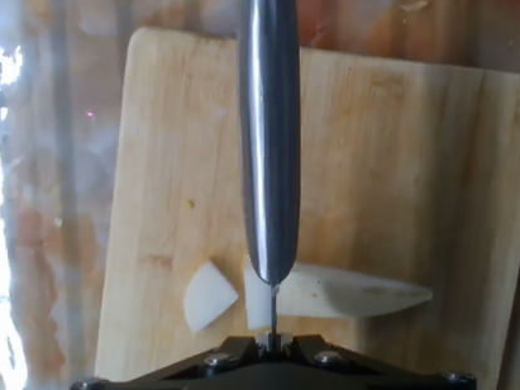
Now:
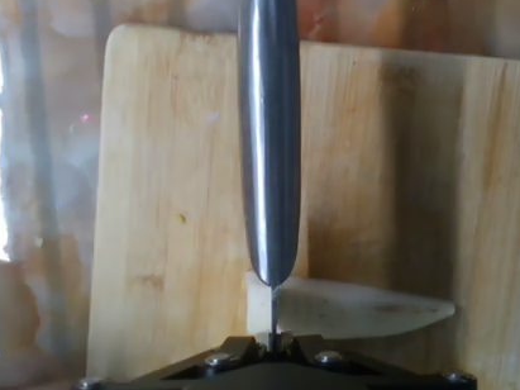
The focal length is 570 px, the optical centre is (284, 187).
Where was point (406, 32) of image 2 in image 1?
[398, 42]
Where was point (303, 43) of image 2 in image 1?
[303, 48]
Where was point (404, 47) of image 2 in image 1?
[395, 56]
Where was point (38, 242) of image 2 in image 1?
[58, 223]
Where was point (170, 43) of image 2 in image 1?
[186, 46]
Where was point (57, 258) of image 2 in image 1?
[74, 238]
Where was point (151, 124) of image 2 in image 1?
[166, 118]
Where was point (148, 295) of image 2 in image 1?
[157, 273]
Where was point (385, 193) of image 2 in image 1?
[374, 186]
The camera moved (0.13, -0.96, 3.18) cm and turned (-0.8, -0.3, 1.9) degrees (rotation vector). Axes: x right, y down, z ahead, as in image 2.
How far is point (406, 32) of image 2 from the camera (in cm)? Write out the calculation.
Same point in image 1: (398, 42)
Lens distortion: small
With the camera's turn undone = (398, 42) rotated by (0.8, 0.3, -1.9) degrees = (397, 30)
Disparity in x = 397 − 406 = -9 px, too small to triangulate
Depth ≈ 29.5 cm
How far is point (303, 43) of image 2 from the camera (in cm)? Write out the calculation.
Same point in image 1: (303, 48)
Lens distortion: small
With the camera's turn undone = (303, 48) rotated by (0.8, 0.3, -1.9) degrees = (301, 39)
Disparity in y = 39 − 43 = -4 px, too small to triangulate
Depth ≈ 28.3 cm
